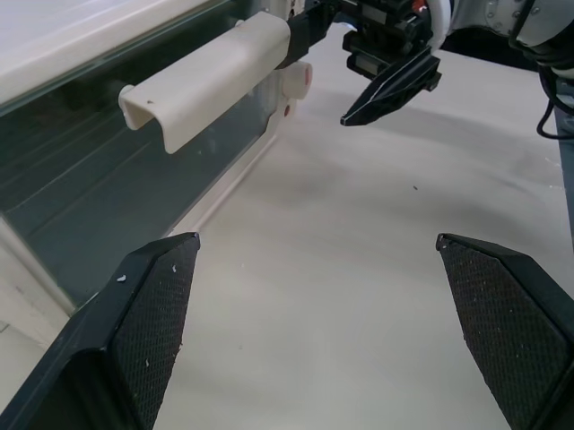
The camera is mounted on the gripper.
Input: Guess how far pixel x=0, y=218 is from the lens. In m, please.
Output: 0.147
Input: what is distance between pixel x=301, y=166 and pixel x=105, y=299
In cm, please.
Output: 31.8
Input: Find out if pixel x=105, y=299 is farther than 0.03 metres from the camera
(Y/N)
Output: Y
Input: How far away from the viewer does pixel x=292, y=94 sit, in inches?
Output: 13.1
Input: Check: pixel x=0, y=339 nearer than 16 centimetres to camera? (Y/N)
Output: N
